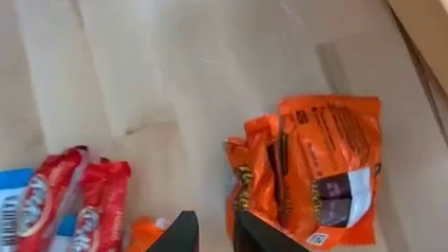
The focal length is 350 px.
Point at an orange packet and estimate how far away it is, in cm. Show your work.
Position in the image: (332, 123)
Endpoints: (329, 96), (333, 246)
Size in the image = √((333 - 329)² + (246 - 96)²) = 150 px
Real size ≈ 7.8 cm
Depth = focal length · real size / size in the image = 350 · 7.8 / 150 = 18.2 cm
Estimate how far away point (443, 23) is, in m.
0.139
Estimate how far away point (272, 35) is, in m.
0.199
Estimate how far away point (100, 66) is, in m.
0.222
